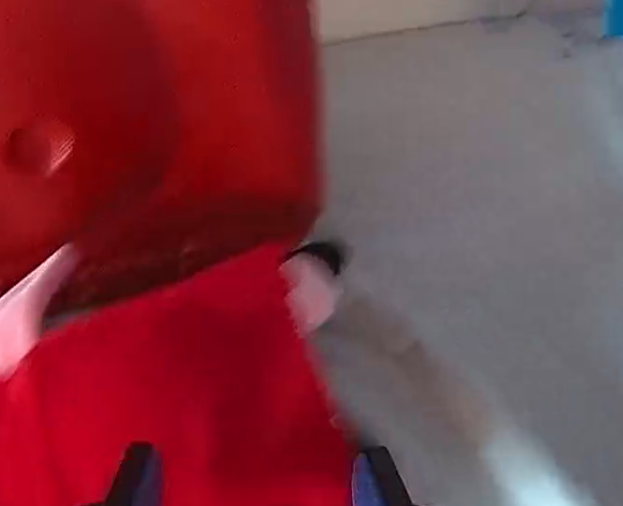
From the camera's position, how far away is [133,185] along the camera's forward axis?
0.618ft

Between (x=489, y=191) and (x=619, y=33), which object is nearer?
(x=619, y=33)

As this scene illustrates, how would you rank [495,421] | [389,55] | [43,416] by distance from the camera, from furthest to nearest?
[389,55]
[495,421]
[43,416]

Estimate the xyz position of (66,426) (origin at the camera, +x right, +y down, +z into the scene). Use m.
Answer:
(-0.063, 0.044, 0.135)

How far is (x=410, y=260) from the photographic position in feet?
0.85

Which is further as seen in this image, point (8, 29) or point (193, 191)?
point (193, 191)

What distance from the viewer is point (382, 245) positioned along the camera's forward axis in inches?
10.56

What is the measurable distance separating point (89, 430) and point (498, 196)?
226mm

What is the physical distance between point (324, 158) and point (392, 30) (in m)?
0.17

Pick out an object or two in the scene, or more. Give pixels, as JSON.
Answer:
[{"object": "pink pig toy", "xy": [171, 453]}]

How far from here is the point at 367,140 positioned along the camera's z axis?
0.32 m

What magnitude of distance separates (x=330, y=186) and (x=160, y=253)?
0.11m

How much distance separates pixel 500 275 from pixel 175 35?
17.0 cm

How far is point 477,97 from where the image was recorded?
34.5 cm

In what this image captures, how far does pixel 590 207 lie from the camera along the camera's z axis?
0.27 metres

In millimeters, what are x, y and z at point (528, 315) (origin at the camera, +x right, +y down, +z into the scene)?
(93, 25, 234)

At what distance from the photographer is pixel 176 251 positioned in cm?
21.6

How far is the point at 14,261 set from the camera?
0.19m
